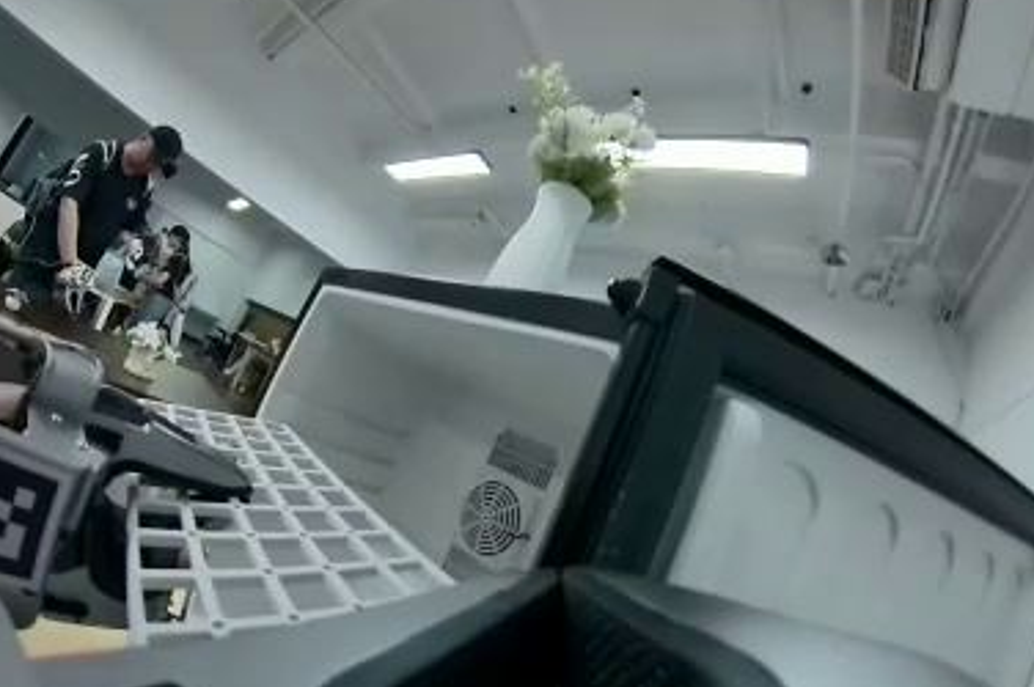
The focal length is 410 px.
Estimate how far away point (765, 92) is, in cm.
200.9
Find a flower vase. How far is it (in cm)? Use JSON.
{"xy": [537, 259], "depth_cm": 50.1}
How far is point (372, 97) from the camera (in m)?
3.250
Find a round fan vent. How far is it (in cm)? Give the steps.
Pixel: (493, 512)
Opposite edges: (487, 481), (493, 552)
Size in pixels = √((493 − 487)² + (552 − 481)²) = 71 px
Real size ≈ 7.8 cm
Distance = focal length × real size / size in pixels = 410 × 7.8 / 71 = 45.0 cm
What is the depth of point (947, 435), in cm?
17.2
